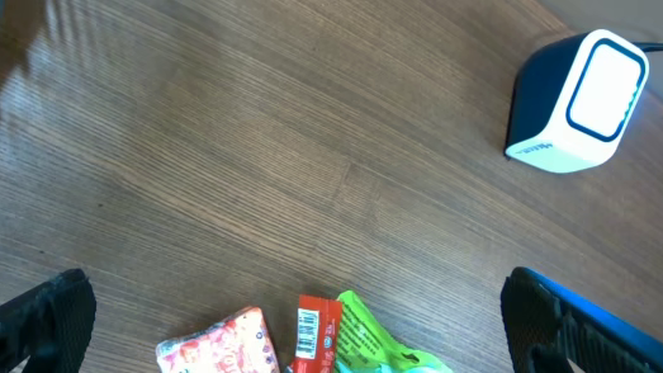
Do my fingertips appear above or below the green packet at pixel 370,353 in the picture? Above.
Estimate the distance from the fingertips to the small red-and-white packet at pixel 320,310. 23.1cm.
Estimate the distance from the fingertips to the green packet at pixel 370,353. 26.0cm.
